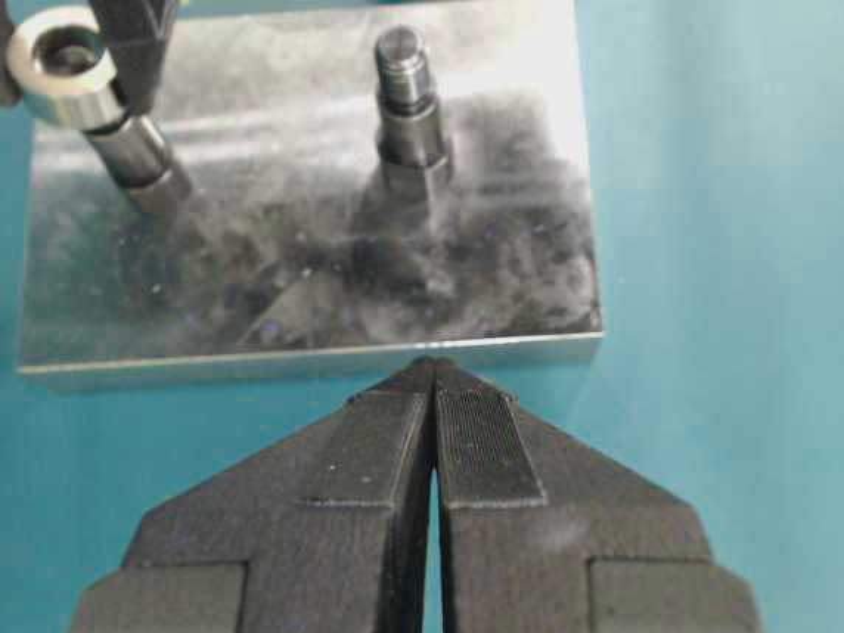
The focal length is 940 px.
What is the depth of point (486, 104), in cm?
25.1
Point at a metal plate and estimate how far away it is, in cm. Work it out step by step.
Location: (292, 269)
Edge pixels: (33, 209), (587, 175)
Span in the image = √((587 − 33)² + (209 − 175)²) = 555 px
True span ≈ 14.6 cm
Depth = focal length × true span / span in the image = 940 × 14.6 / 555 = 24.7 cm
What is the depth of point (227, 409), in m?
0.253
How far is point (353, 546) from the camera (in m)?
0.082
